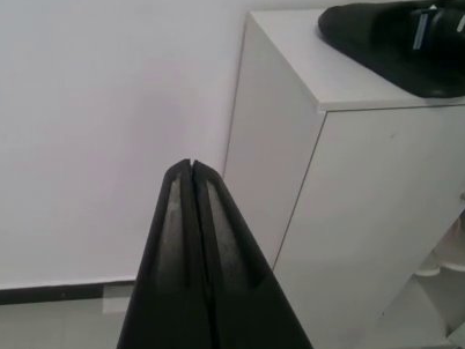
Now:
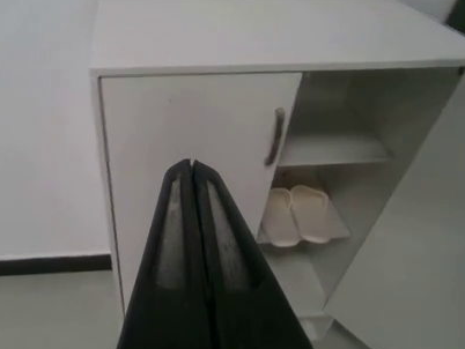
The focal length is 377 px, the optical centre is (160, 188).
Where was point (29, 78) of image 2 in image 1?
[151, 97]
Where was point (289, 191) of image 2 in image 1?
hidden
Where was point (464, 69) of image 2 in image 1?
out of view
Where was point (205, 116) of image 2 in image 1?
[423, 151]
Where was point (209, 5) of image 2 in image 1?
hidden
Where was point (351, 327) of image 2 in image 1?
out of view
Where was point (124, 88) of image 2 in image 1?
[352, 124]
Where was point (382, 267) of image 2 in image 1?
out of view
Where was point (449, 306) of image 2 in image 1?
out of view
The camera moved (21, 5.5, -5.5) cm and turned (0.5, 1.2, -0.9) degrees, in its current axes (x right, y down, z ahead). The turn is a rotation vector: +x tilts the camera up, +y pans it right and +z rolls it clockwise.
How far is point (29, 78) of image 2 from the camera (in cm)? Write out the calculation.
Same point in image 1: (151, 97)
Lens distortion: small
With the camera's turn undone = (151, 97) rotated by (-0.5, -1.2, 0.9) degrees = (145, 100)
Parallax in x = 145 - 29 = 116 px
Pixels from centre = 145 - 160 = -15 px
Depth = (focal length * move right - pixels from centre * move ahead) / parallax = (377 * 21 - (-15) * (-5.5)) / 116 = (7917 - 82.5) / 116 = 7834.5 / 116 = 67.5 cm
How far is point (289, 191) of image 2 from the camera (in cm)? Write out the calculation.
Same point in image 1: hidden, so can't triangulate
Depth ~ 80.4 cm
